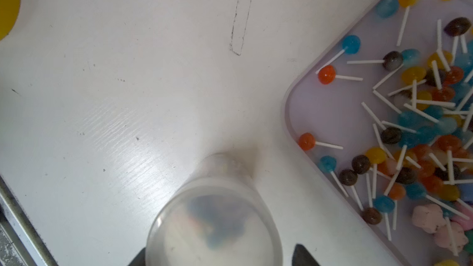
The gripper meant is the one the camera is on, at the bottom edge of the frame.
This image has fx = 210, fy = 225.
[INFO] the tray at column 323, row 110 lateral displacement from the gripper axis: 94 mm right
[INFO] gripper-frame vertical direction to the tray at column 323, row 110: up
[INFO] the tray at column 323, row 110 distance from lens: 190 mm
